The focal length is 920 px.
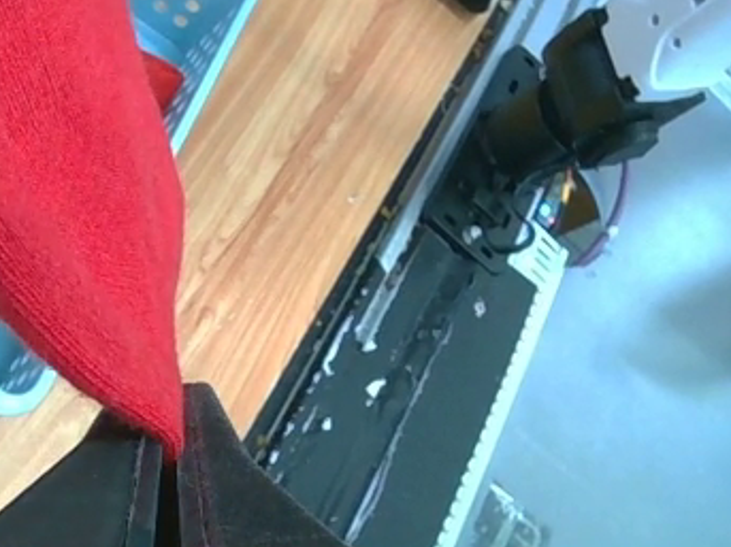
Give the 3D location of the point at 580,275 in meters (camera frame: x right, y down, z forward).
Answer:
(0.151, 0.001, 0.722)

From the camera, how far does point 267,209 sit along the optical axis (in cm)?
56.9

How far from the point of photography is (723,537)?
0.72 meters

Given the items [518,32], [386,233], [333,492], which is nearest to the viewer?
[333,492]

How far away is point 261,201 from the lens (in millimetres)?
569

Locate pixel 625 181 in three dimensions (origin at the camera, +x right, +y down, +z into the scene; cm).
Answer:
(19.8, -7.3, 78.5)

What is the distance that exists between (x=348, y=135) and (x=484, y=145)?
11.1cm

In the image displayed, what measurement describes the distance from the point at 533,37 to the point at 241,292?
0.38 metres

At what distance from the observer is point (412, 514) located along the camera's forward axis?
22.05 inches

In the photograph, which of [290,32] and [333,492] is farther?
[290,32]

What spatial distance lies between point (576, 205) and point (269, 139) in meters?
0.27

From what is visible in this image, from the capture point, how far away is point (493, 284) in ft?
2.17

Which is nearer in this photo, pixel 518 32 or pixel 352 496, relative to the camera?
pixel 352 496

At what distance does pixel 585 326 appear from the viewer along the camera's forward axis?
0.71 m

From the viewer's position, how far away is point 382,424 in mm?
569

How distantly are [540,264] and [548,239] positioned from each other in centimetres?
2.6

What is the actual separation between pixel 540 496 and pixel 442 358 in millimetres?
110

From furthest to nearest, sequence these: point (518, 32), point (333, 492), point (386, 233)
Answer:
point (518, 32) > point (386, 233) > point (333, 492)

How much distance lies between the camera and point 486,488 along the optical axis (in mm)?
603

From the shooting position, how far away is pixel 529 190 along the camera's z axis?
70.4 cm

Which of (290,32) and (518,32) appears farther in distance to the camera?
(518,32)

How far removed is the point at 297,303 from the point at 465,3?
30.8cm

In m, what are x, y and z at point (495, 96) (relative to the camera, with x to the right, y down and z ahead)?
(0.091, -0.132, 0.721)
